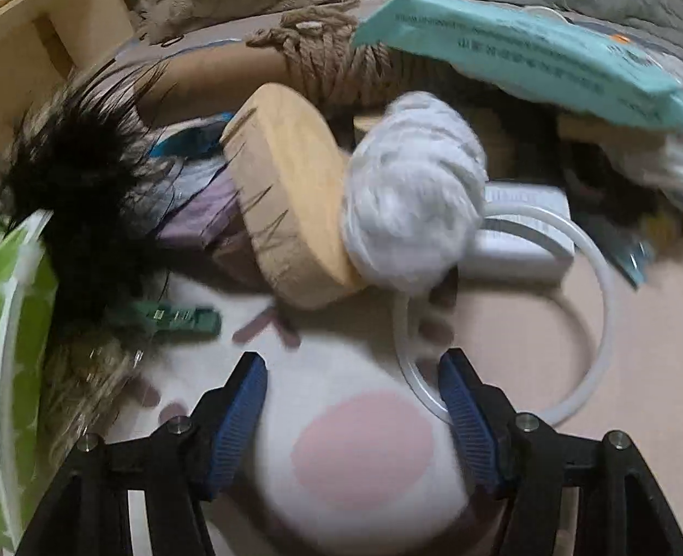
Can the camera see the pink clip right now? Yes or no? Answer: no
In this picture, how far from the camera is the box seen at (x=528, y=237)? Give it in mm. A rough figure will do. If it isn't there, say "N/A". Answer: 108mm
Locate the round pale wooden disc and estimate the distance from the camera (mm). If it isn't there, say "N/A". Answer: (x=293, y=193), 102mm
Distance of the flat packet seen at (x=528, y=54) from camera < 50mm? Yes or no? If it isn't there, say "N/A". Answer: no
